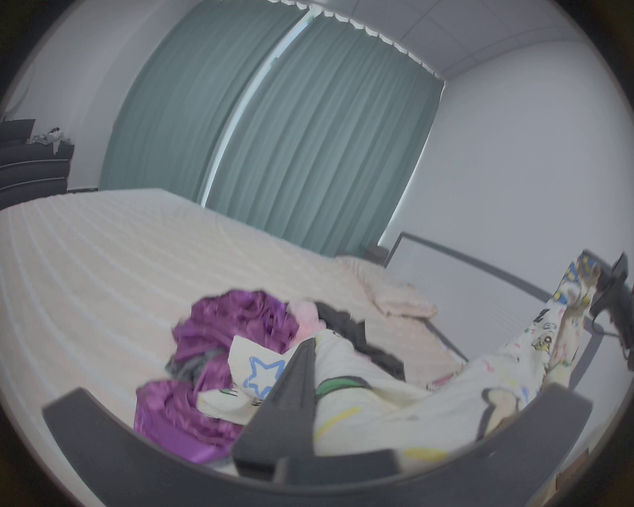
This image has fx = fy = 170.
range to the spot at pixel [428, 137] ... 1388 mm
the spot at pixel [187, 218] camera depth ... 746 mm
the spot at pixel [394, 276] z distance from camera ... 1210 mm
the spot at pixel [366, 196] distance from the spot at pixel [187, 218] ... 1476 mm
